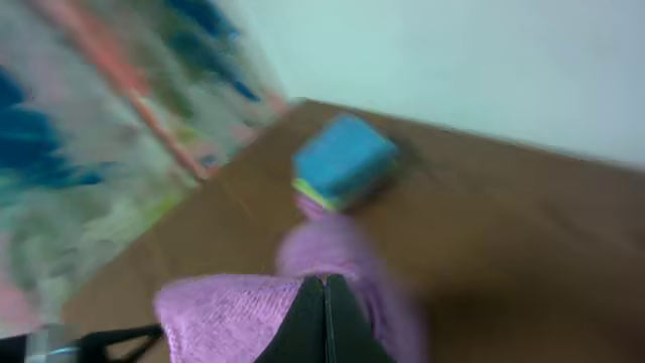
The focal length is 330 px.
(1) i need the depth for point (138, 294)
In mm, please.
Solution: I'd say 661 mm.
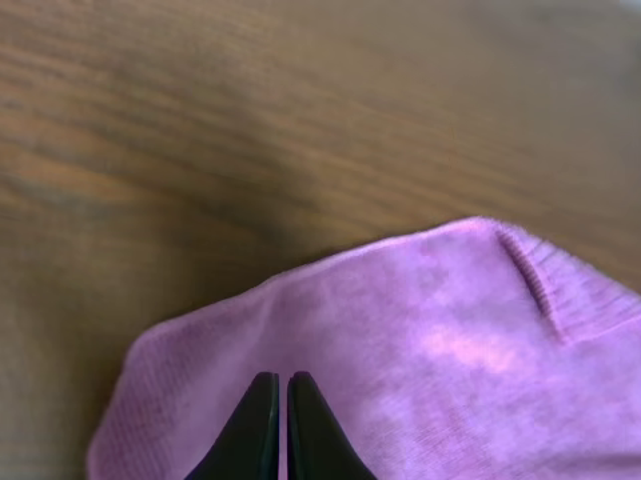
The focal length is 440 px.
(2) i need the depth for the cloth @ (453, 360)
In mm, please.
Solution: I'd say 204 mm.
